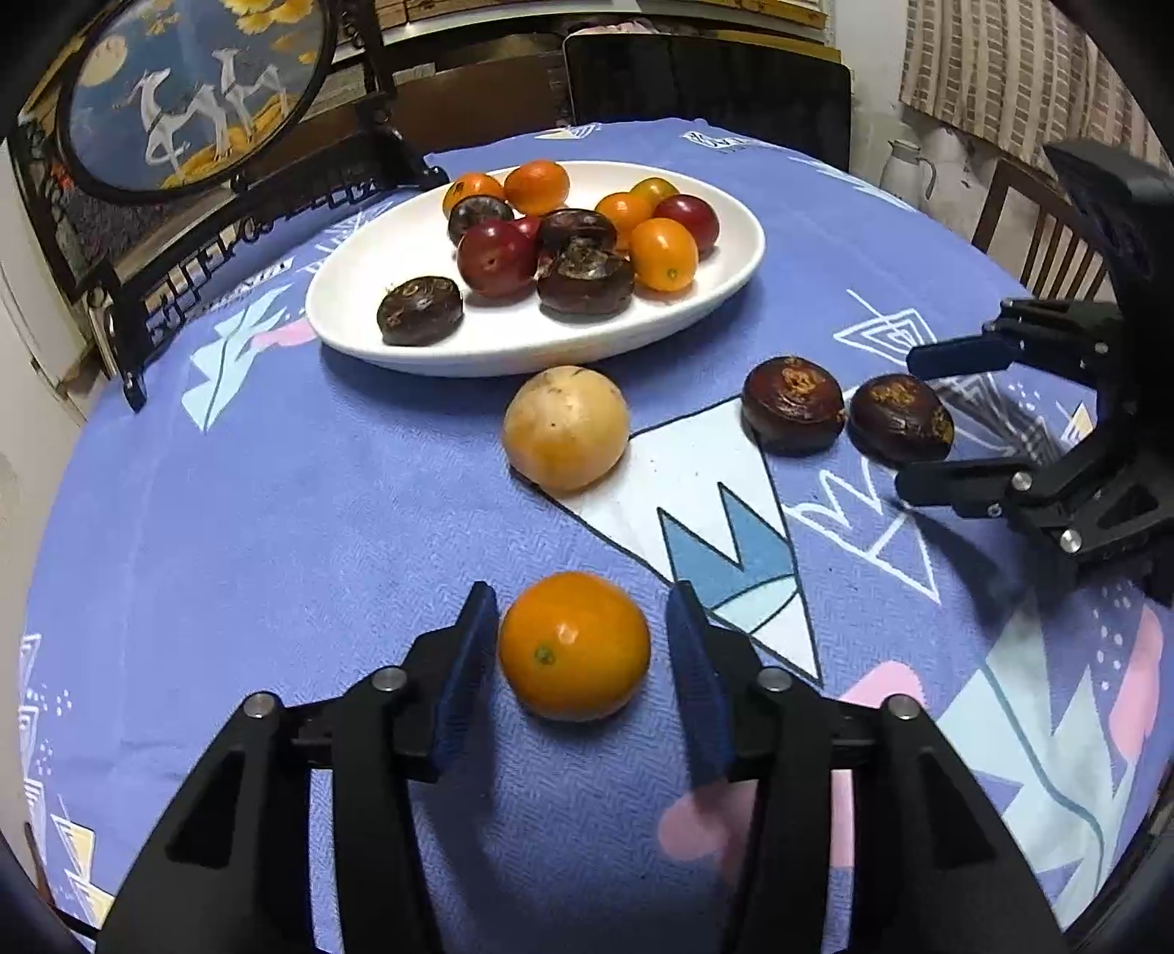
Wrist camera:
If the picture were rotated 90 degrees clockwise, would the small orange at 574,654 appear below or above the white jug at 906,166?

above

If the photo is revealed on screen with a downward wipe, which of the small orange at 574,654 or the white jug at 906,166 shows up first?

the white jug

Camera's view: is leftward or rightward the way to push the small orange at 574,654 so it ends up touching the white jug at 906,166?

rightward

Taking the top-left corner as the origin, which would have the minimum y pixel coordinate, the small orange at 574,654 or the white jug at 906,166?

the white jug

With +z pointing forward from the camera, does the white jug at 906,166 have the lesser z coordinate compared with the small orange at 574,654?

no

